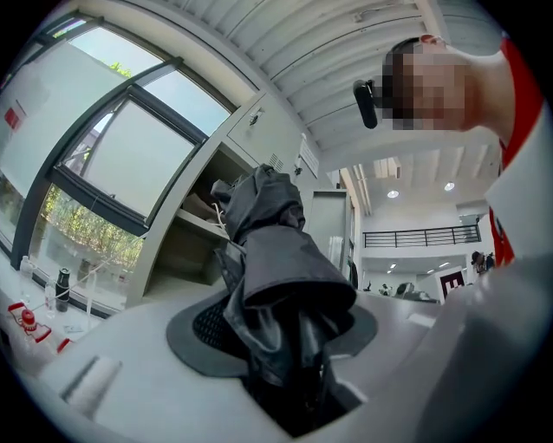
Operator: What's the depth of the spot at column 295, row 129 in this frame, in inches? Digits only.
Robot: 25
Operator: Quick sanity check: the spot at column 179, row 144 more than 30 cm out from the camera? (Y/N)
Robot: Y
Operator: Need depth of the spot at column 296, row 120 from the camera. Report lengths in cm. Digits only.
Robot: 142
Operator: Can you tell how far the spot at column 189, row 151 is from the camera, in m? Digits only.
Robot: 0.90
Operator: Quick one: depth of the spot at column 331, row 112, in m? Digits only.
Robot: 1.30
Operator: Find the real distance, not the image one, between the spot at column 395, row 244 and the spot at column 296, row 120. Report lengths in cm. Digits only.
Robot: 681
